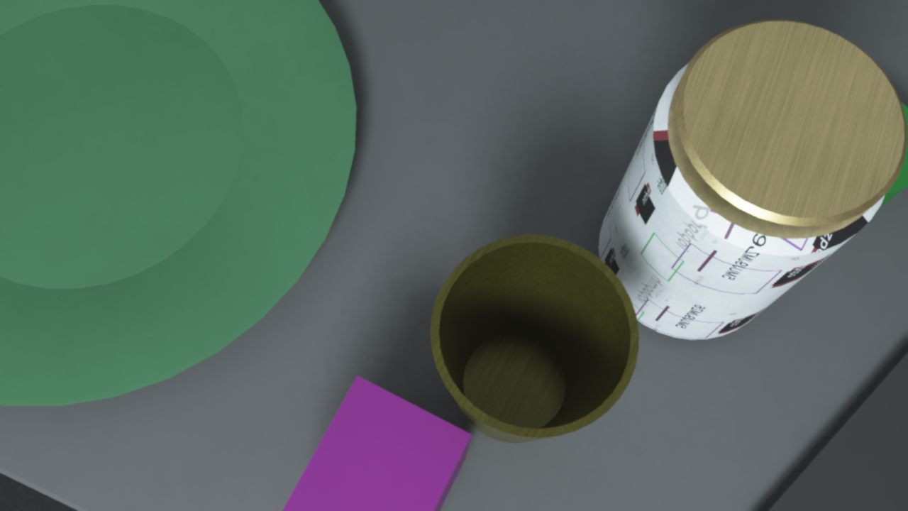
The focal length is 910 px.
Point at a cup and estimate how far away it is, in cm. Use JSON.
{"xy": [533, 338], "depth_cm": 40.2}
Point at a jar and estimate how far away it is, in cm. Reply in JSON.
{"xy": [751, 175], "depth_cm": 28.5}
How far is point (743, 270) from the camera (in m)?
0.315
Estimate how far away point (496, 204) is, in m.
0.428
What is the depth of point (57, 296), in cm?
40.3
